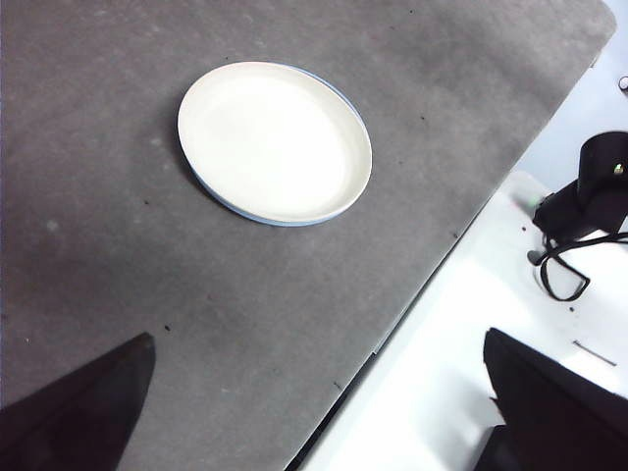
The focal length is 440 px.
the white plate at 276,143 left-right offset relative to the gripper (millimetres; positive means right): -50
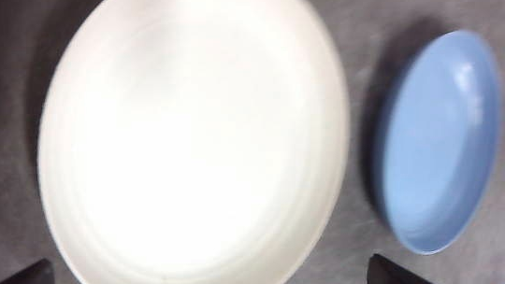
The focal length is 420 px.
the blue plate at 444,142 left-right offset relative to the gripper (millimetres; count right as positive): +224
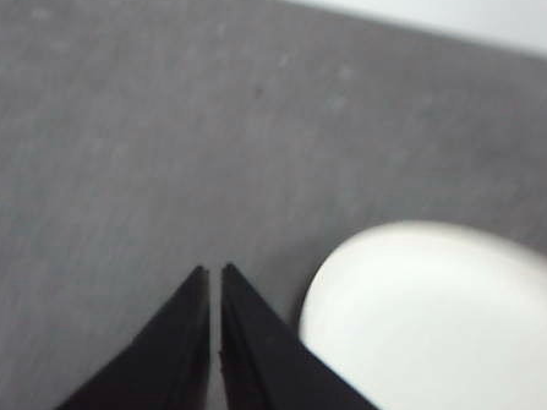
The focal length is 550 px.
the white plate at 450,326 left-right offset relative to the gripper (millimetres; count right as positive): +129
